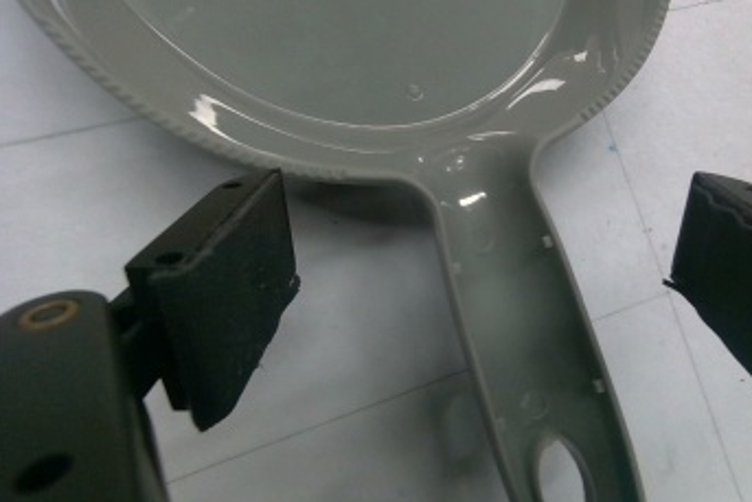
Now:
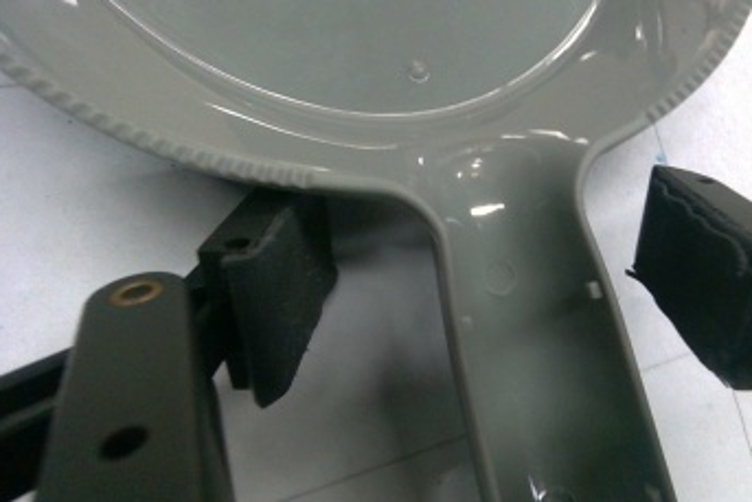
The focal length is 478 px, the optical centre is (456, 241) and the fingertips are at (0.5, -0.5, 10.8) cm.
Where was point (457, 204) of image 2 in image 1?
[448, 190]
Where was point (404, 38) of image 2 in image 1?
[400, 63]
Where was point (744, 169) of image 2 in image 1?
[683, 153]
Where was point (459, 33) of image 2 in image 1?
[443, 57]
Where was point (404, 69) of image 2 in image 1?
[403, 91]
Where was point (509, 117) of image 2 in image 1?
[487, 121]
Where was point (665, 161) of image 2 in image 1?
[616, 150]
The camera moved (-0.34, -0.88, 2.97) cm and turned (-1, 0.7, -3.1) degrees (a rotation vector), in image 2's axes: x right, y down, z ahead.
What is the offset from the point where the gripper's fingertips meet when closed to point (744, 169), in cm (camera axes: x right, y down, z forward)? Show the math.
Same point in image 1: (683, 153)
Lens distortion: small
Corrected for the turn = (683, 153) rotated by (1, -0.7, 3.1) degrees = (681, 157)
Shift in x = 681 − 744 = -63 px
Pixels from centre = 681 − 456 = 225 px
Depth = (focal length × move right − pixels from centre × move ahead) / shift = (478 × (-0.34) − 225 × 2.97) / (-63) = (-162.52 − 668.25) / (-63) = -830.77 / (-63) = 13.2 cm
Right of the camera = (x − centre x) × depth / focal length = (744 − 456) × 13.2 / 478 = 8.0 cm
Down from the camera = (y − centre y) × depth / focal length = (169 − 241) × 13.2 / 478 = -2.0 cm
Offset = (right, down, depth) − fingertips = (8.0, -2.0, 13.2) − (0.5, -0.5, 10.8) = (7.5, -1.5, 2.4) cm
Would closing now pinch that exact spot? no
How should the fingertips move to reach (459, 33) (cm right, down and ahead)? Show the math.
Same point in image 1: (443, 57)
Lens distortion: small
Corrected for the turn = (443, 57) rotated by (1, -0.7, 3.1) degrees = (447, 47)
Shift in y = 47 − 33 = 14 px
Pixels from centre = 47 − 241 = -194 px
Depth = (focal length × move down − pixels from centre × move ahead) / shift = (478 × (-0.88) − (-194) × 2.97) / 14 = (-420.64 − (-576.18)) / 14 = 155.54 / 14 = 11.1 cm
Right of the camera = (x − centre x) × depth / focal length = (459 − 456) × 11.1 / 478 = 0.1 cm
Down from the camera = (y − centre y) × depth / focal length = (33 − 241) × 11.1 / 478 = -4.8 cm
Offset = (right, down, depth) − fingertips = (0.1, -4.8, 11.1) − (0.5, -0.5, 10.8) = (-0.4, -4.3, 0.3) cm
Would closing now pinch that exact spot? no
